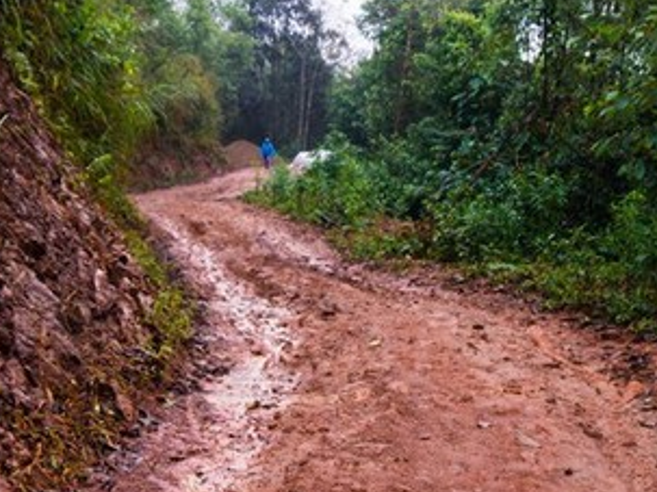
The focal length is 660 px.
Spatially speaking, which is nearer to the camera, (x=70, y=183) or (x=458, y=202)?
(x=70, y=183)

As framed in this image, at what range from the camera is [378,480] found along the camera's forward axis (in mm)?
3301

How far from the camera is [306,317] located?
6.43 m

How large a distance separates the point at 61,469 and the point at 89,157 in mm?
3221

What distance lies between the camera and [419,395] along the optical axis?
14.2 feet

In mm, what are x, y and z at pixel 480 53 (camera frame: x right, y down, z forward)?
(2833, -3800, 13374)

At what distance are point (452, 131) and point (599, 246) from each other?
690cm

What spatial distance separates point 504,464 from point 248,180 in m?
19.2

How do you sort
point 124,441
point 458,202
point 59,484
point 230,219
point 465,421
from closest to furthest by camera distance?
point 59,484 → point 124,441 → point 465,421 → point 458,202 → point 230,219

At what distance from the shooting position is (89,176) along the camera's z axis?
5226 mm

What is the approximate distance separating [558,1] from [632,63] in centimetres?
329

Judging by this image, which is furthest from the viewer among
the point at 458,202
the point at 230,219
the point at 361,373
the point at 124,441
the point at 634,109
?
the point at 230,219

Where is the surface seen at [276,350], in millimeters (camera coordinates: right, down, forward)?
(-462, 824, 5453)

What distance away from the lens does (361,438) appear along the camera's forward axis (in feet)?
12.3

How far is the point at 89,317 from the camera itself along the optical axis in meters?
3.80

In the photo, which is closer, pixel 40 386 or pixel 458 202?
pixel 40 386

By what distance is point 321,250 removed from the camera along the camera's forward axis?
989cm

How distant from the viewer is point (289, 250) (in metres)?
9.54

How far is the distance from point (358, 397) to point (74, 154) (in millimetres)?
2870

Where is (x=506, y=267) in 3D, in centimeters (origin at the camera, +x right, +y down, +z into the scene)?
(187, 20, 787)

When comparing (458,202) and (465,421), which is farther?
(458,202)

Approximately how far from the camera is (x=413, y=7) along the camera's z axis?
1948 cm

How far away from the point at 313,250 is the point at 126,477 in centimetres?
684
